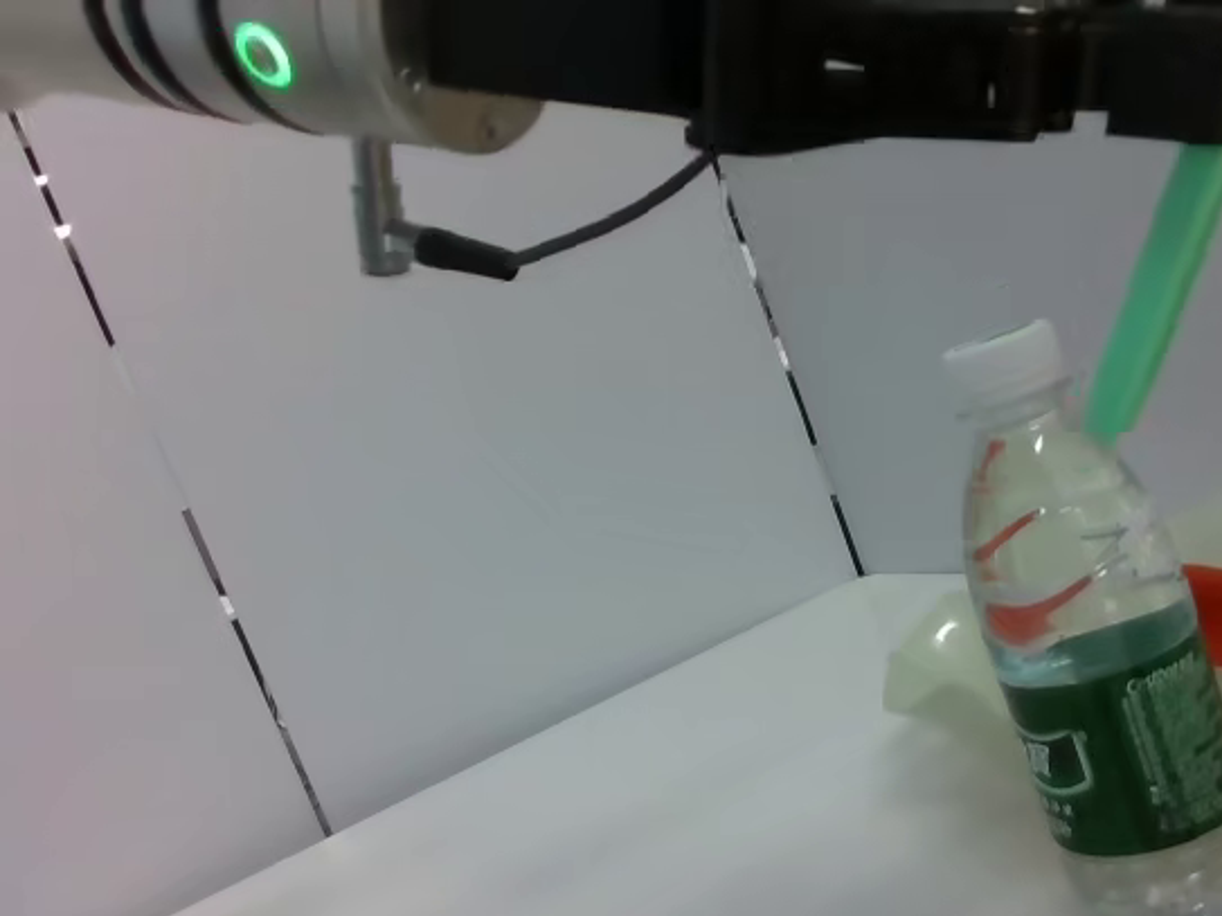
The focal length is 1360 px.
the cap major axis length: 2.9 centimeters
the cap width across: 1.7 centimeters
